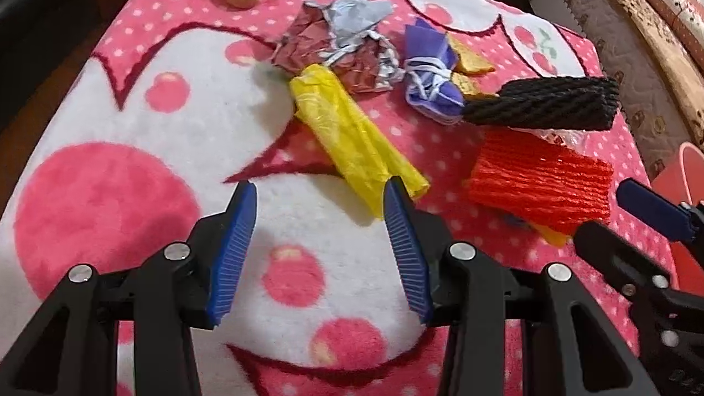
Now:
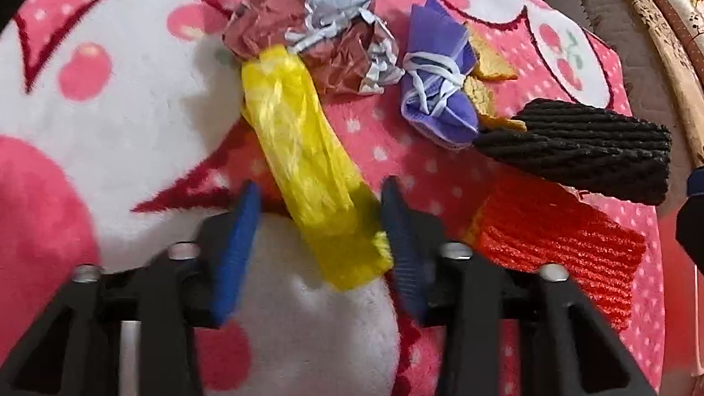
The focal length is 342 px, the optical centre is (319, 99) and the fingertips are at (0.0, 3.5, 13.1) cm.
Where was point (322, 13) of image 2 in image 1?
[342, 37]
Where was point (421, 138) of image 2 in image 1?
[424, 118]
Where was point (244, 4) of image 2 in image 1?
[286, 36]
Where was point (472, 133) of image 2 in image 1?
[460, 107]
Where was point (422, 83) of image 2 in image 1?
[419, 78]
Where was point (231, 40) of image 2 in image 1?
[282, 60]
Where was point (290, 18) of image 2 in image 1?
[320, 42]
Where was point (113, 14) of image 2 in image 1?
[181, 50]
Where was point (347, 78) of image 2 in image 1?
[366, 78]
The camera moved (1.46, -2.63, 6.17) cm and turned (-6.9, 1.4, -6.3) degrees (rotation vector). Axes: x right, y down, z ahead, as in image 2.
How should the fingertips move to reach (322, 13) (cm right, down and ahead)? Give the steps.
Match in image 1: (342, 37)
Lens distortion: too large to triangulate
Depth by eye ~ 15.3 cm
Right of the camera = (x - centre x) * depth / focal length = (322 - 319) * 15.3 / 342 = 0.1 cm
Down from the camera = (y - centre y) * depth / focal length = (13 - 99) * 15.3 / 342 = -3.8 cm
From the fingertips = (right, down, depth) - fingertips = (0.1, -3.8, 15.3) - (0.0, 3.5, 13.1) = (0.1, -7.3, 2.2) cm
Would the fingertips close on that exact spot? no
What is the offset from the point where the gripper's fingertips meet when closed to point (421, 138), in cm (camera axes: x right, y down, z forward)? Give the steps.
Match in image 1: (424, 118)
Lens distortion: small
With the camera's turn undone = (424, 118) rotated by (6.9, -1.4, 6.3) degrees = (414, 88)
Parallax in y = 88 - 138 = -50 px
Pixels from centre = 88 - 99 = -11 px
Depth = (focal length * move down - pixels from centre * move ahead) / parallax = (342 * (-2.63) - (-11) * 6.17) / (-50) = (-899.46 - (-67.87)) / (-50) = -831.59 / (-50) = 16.6 cm
Right of the camera ~ 5.1 cm
Down from the camera ~ 2.0 cm
From the fingertips = (right, down, depth) - fingertips = (5.1, 2.0, 16.6) - (0.0, 3.5, 13.1) = (5.1, -1.5, 3.5) cm
Would the fingertips close on that exact spot? no
